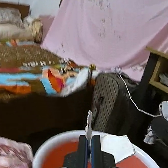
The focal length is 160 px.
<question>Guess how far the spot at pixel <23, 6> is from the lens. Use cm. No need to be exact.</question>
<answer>approximately 218 cm</answer>
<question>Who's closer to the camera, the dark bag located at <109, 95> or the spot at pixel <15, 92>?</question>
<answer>the spot at pixel <15, 92></answer>
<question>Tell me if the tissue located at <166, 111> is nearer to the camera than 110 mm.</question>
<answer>no</answer>
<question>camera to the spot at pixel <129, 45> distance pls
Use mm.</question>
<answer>approximately 1096 mm</answer>
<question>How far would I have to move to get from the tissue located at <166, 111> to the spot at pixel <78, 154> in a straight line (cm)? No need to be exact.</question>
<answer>approximately 14 cm</answer>
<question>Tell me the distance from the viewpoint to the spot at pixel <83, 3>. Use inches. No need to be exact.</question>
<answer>approximately 57 in</answer>
